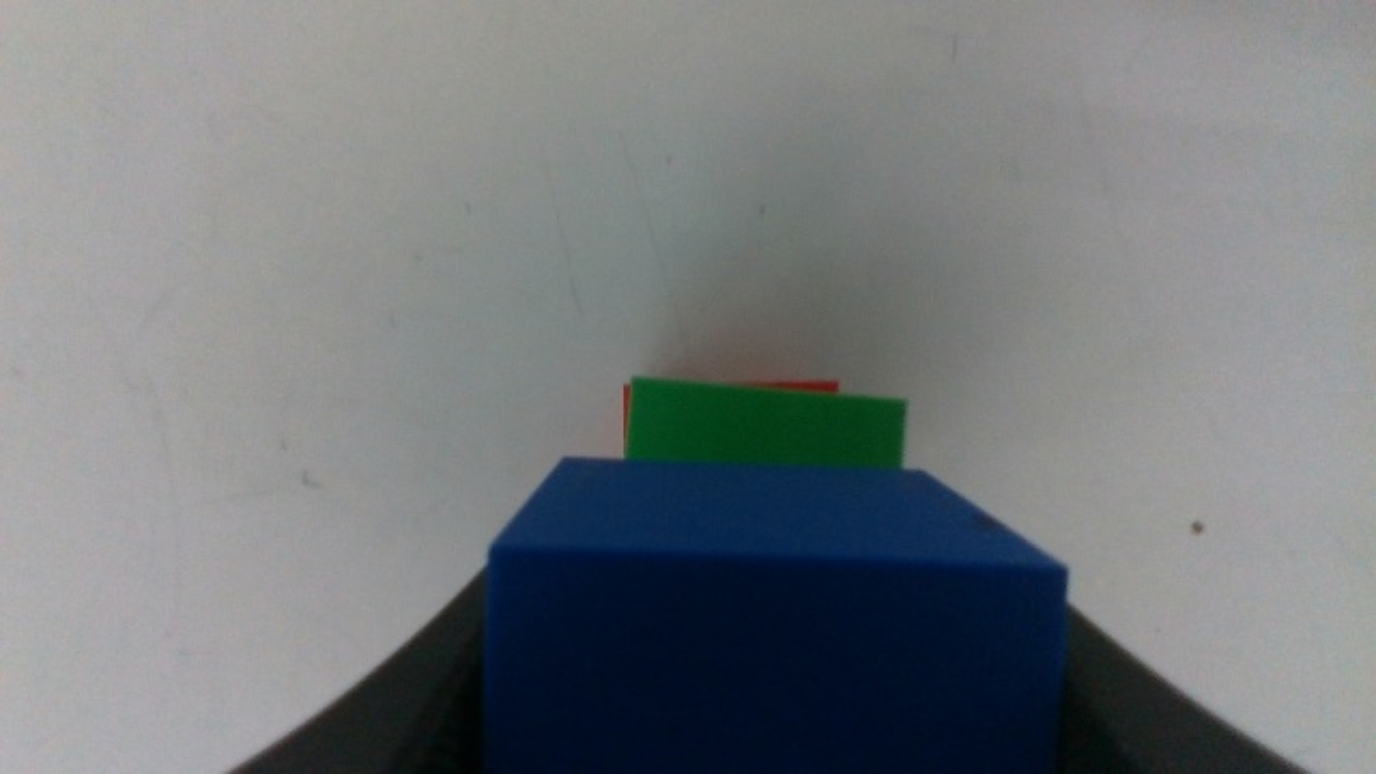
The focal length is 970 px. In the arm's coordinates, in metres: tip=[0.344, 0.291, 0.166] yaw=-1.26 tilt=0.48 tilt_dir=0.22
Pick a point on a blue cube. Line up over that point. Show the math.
Blue cube: pixel (775, 626)
Going straight down, the gripper lands at: (734, 654)
Gap right in the image ≈ 0.002 m
Gap up in the image ≈ 0.006 m
Image right, in the arm's axes = (cos(yaw), sin(yaw)) = (cos(-1.26), sin(-1.26)) = (0.306, -0.952)
Image up, in the arm's axes = (-sin(yaw), cos(yaw)) = (0.952, 0.306)
Move = gap right × image right + gap up × image up = 0.002 × (0.306, -0.952) + 0.006 × (0.952, 0.306) = (0.006, 0.000) m
Goal = tip + move = (0.344, 0.291) + (0.006, 0.000) = (0.350, 0.291) m
Distance to move = √(0.006² + 0.000²) = 0.006 m
Lined up already (within 0.02 m)? 0.006 < 0.02, so yes
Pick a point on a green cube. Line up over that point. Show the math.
Green cube: pixel (764, 422)
Going straight down, the gripper lands at: (734, 654)
Gap right in the image ≈ 0.011 m
Gap up in the image ≈ 0.034 m
Image right, in the arm's axes = (cos(yaw), sin(yaw)) = (cos(-1.26), sin(-1.26)) = (0.306, -0.952)
Image up, in the arm's axes = (-sin(yaw), cos(yaw)) = (0.952, 0.306)
Move = gap right × image right + gap up × image up = 0.011 × (0.306, -0.952) + 0.034 × (0.952, 0.306) = (0.036, 0.000) m
Goal = tip + move = (0.344, 0.291) + (0.036, 0.000) = (0.380, 0.291) m
Distance to move = √(0.036² + 0.000²) = 0.036 m
Lined up already (within 0.02 m)? 0.036 ≥ 0.02, so no
